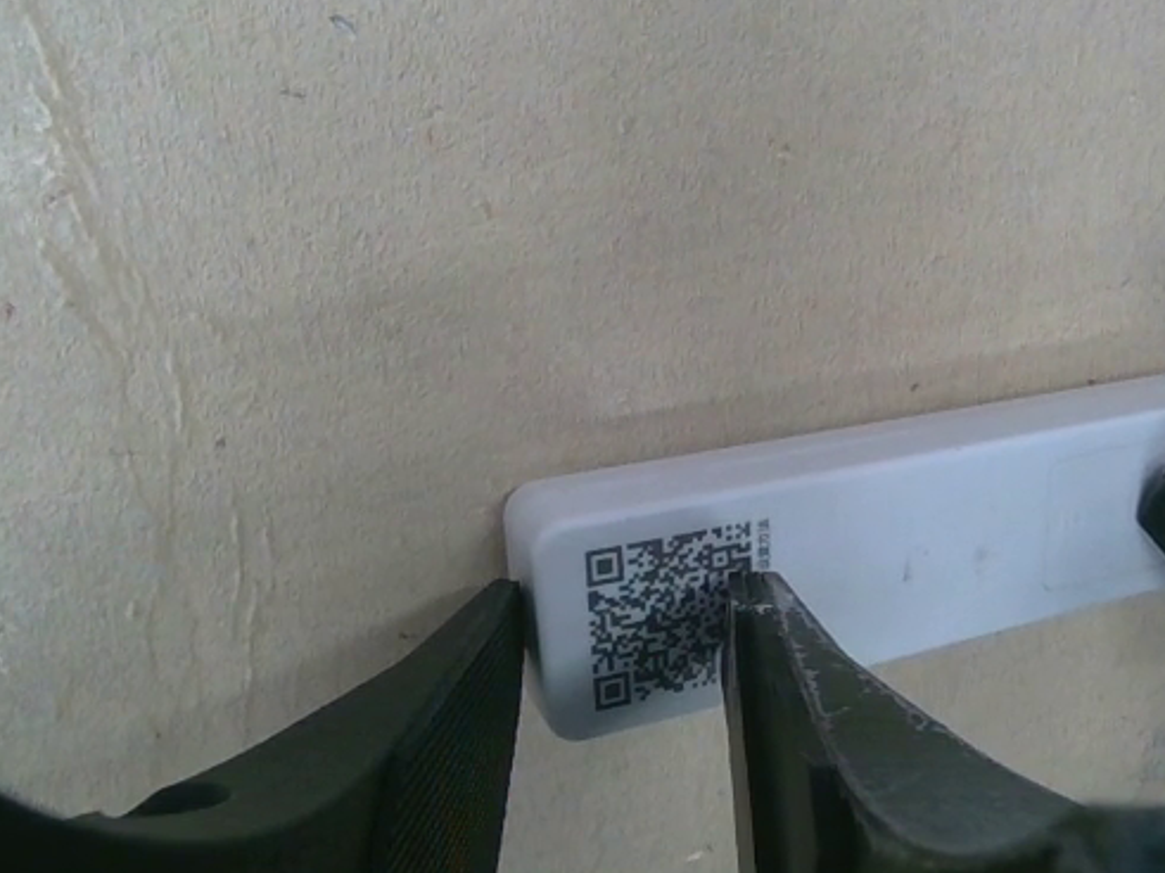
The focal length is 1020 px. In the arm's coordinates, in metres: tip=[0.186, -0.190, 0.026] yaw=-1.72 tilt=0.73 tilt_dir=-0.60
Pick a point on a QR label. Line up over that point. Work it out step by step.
QR label: at (653, 577)
Spot straight below the gripper: (639, 588)
Gap right in the picture: about 0.001 m
Gap up in the picture: about 0.003 m
Picture right, in the arm's axes = (cos(yaw), sin(yaw)) = (cos(-1.72), sin(-1.72)) = (-0.149, -0.989)
Picture up, in the arm's axes = (-sin(yaw), cos(yaw)) = (0.989, -0.149)
Move = gap right * picture right + gap up * picture up = 0.001 * (-0.149, -0.989) + 0.003 * (0.989, -0.149) = (0.003, -0.001) m
Target = tip + move = (0.186, -0.190) + (0.003, -0.001) = (0.189, -0.191) m
Length of the move = sqrt(0.003^2 + (-0.001)^2) = 0.003 m
Lined up to begin with (within 0.02 m)? 0.003 < 0.02, so yes
